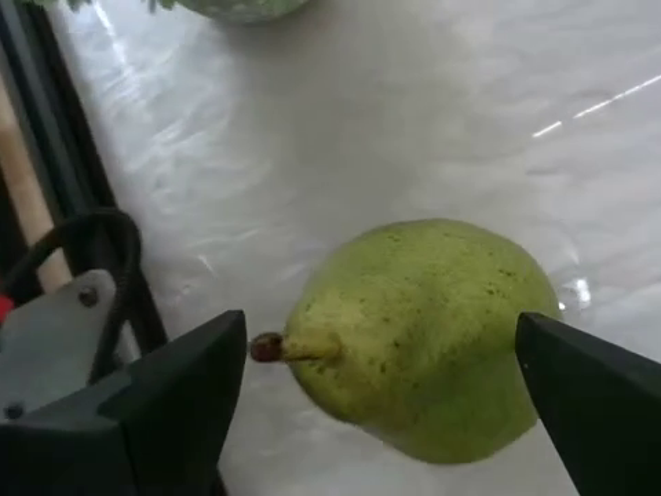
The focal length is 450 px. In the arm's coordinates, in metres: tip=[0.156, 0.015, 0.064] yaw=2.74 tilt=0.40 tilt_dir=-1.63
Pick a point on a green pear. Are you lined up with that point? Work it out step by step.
Green pear: at (428, 338)
Going straight down, the gripper lands at: (384, 329)
Gap right in the picture ≈ 0.012 m
Gap up in the picture ≈ -0.002 m
Picture right, in the arm's axes = (cos(yaw), sin(yaw)) = (cos(2.74), sin(2.74)) = (-0.920, 0.391)
Picture up, in the arm's axes = (-sin(yaw), cos(yaw)) = (-0.391, -0.920)
Move = gap right × picture right + gap up × picture up = 0.012 × (-0.920, 0.391) + (-0.002) × (-0.391, -0.920) = (-0.010, 0.007) m
New position = tip + move = (0.156, 0.015) + (-0.010, 0.007) = (0.146, 0.022) m
Distance to move = √((-0.010)² + 0.007²) = 0.012 m
Lined up (within 0.02 m)? 0.012 < 0.02, so yes
